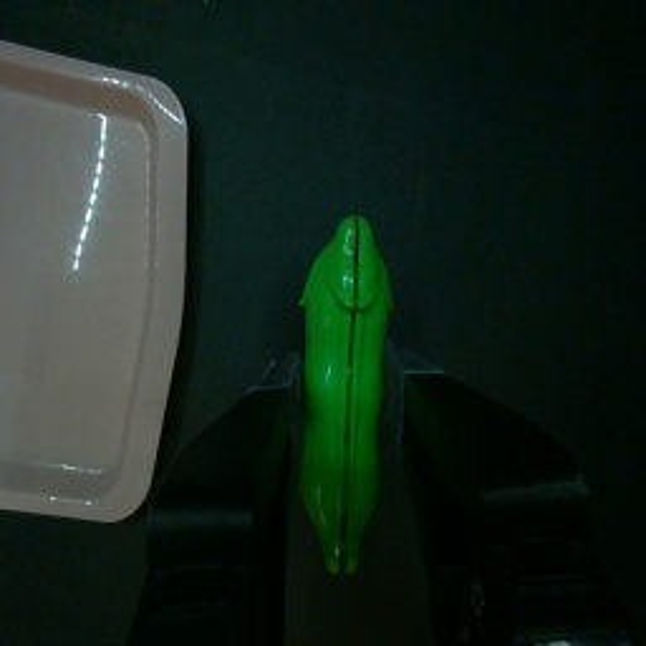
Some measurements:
Q1. Find the distance between the spot at 553,74 and the camera. Give it in metres. Answer in JSON.
A1. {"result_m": 0.194}

Q2. Now find how far the pink plate at 76,253 is from the spot at 589,372. Give it in metres. Answer in JSON.
A2. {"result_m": 0.245}

Q3. Please tell me the depth of the pink plate at 76,253 as seen from the camera. Give it in metres. Answer in JSON.
A3. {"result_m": 0.175}

Q4. What depth does the camera see the spot at 410,198 at? Give it in metres. Answer in JSON.
A4. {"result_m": 0.189}

Q5. 0.3 metres — is the spot at 589,372 closer than that to the camera? Answer in JSON.
A5. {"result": true}

Q6. Say whether the spot at 107,389 is located less than 0.3 metres from the camera that shot this. Answer in JSON.
A6. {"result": true}

Q7. how about the spot at 266,87, is it farther than 0.078 metres from the camera
Answer in JSON.
A7. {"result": true}

Q8. how far the spot at 553,74 from the spot at 407,296
Give it in metres. Answer in JSON.
A8. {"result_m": 0.111}

